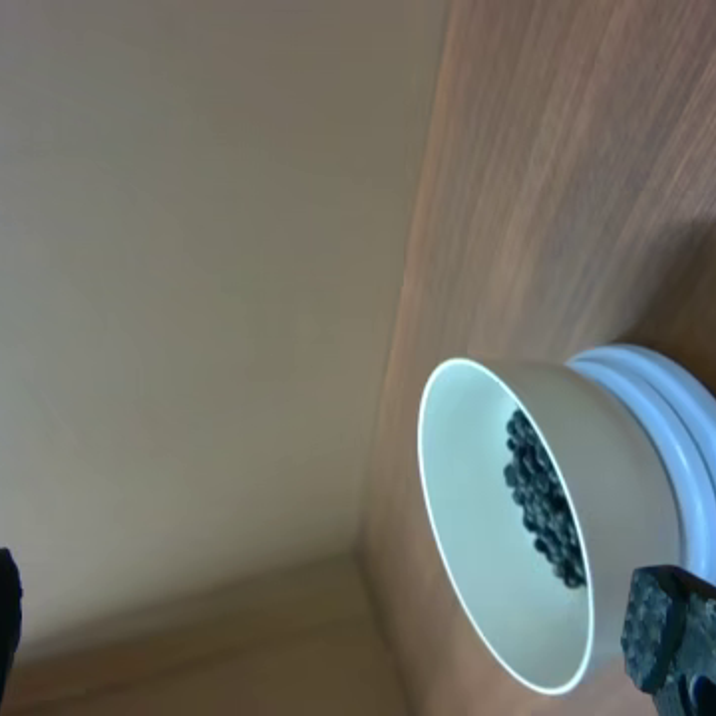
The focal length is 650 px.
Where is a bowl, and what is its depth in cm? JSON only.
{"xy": [549, 627], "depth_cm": 35.0}
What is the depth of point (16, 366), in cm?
59.0
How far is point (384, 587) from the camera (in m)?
0.979
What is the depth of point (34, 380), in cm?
61.0
